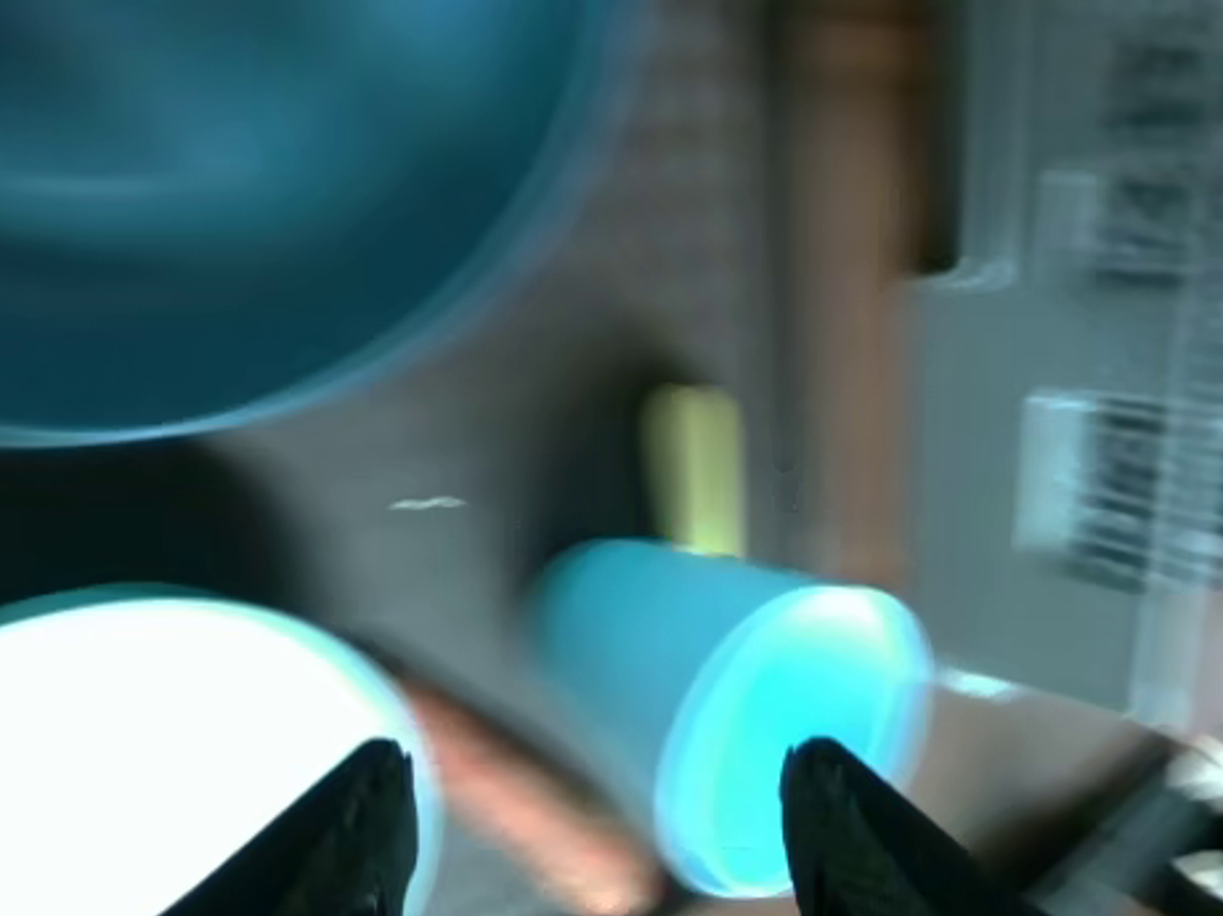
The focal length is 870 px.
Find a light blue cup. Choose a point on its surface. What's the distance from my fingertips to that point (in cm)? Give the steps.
Where the fingertips would meet: pixel (584, 783), depth ≈ 9.5 cm
Light blue cup: pixel (720, 659), depth ≈ 18.3 cm
Forward = object depth − fingertip depth = 18.3 − 9.5 = 8.8 cm
Right of the fingertips ≈ 2.8 cm
Down from the fingertips ≈ 0.5 cm
Distance = √(forward² + right² + down²) = √(8.8² + 2.8² + 0.5²) = 9.2 cm
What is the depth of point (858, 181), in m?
0.293
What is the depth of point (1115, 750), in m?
0.508
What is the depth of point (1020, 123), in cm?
26.6
